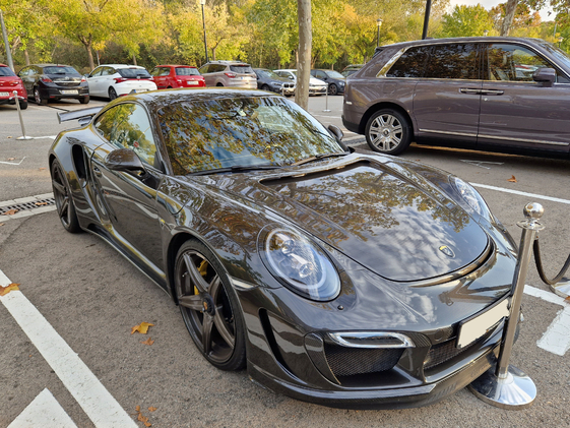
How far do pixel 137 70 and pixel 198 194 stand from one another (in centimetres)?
1708

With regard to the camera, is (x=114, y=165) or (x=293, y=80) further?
(x=293, y=80)

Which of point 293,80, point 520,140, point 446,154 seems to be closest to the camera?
point 520,140

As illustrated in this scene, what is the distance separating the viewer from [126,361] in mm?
2515

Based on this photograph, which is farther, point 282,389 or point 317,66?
point 317,66

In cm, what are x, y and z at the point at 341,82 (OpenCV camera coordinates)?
(305, -701, 2407)

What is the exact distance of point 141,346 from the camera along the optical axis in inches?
104

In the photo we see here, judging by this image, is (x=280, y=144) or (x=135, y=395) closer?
(x=135, y=395)

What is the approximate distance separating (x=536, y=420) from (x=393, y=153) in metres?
5.77

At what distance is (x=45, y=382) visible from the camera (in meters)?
2.36

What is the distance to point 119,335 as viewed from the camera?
2.75 m

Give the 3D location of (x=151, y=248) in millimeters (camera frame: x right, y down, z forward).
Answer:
(-837, 218, 2866)

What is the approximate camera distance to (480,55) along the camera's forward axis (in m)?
6.57

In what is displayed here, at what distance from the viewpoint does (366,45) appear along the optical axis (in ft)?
151

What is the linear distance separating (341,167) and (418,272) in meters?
1.19

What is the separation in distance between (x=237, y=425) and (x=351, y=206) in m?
1.22

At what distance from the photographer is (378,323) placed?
1788mm

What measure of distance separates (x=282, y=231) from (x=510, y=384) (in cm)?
135

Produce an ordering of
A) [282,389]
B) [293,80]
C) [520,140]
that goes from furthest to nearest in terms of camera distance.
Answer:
[293,80], [520,140], [282,389]

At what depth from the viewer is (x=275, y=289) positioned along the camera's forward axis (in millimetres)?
1905

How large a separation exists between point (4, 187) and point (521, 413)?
6124 millimetres

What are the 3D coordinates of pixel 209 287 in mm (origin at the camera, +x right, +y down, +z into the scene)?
(-384, 374, 2319)

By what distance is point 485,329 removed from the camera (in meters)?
1.98
